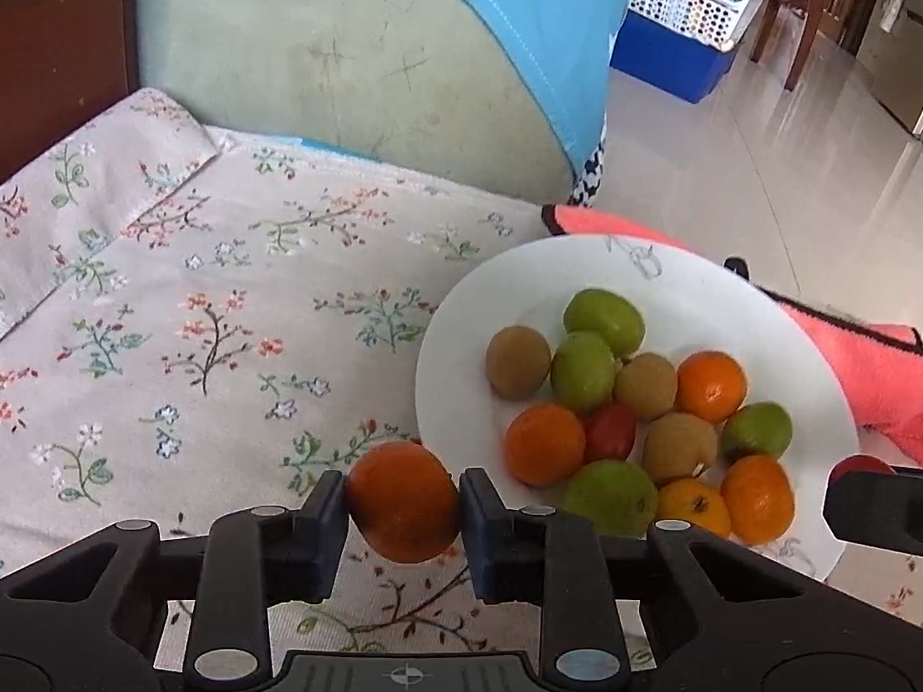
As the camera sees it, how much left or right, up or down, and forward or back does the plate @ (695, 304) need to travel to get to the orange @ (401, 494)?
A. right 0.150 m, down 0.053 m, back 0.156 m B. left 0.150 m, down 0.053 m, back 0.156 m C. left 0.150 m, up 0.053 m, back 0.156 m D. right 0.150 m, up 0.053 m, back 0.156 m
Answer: B
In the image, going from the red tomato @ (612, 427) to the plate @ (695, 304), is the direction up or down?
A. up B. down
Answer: A
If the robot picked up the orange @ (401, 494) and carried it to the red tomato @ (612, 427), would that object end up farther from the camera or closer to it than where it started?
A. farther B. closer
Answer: A
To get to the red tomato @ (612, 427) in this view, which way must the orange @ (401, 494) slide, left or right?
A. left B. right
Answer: B
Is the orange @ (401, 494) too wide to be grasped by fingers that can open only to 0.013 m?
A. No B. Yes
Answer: B
